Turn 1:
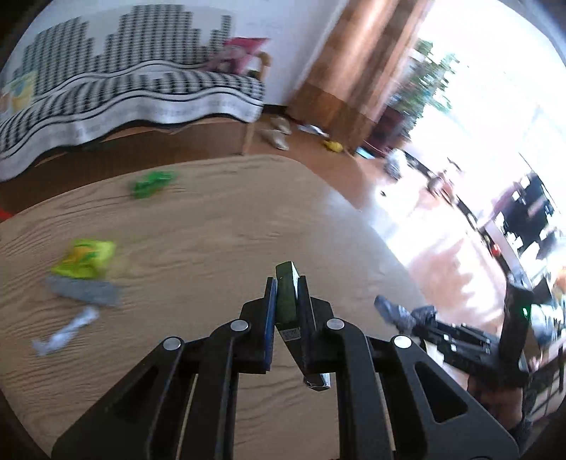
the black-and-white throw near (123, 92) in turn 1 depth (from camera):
53.4 centimeters.
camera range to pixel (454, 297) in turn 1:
109.6 centimeters.
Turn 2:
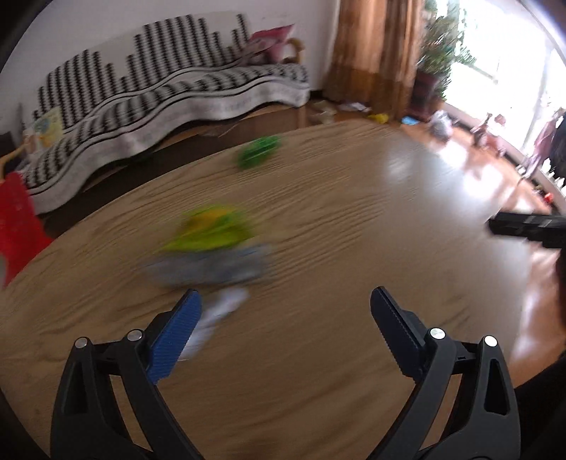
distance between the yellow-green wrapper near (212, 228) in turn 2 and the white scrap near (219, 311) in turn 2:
7.5 centimeters.
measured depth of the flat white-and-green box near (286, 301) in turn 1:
10.0 centimeters.
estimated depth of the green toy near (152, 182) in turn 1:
29.4 centimeters.
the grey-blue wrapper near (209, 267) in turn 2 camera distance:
18.2 centimeters.
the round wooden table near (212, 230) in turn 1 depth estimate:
30.8 centimeters.
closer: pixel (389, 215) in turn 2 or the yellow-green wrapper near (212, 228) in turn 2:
The yellow-green wrapper near (212, 228) in turn 2.
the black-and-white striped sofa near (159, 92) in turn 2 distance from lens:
65.3 centimeters.
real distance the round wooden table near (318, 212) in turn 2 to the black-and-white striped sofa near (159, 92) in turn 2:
87.0 centimeters.
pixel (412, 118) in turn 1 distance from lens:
186.2 centimeters.
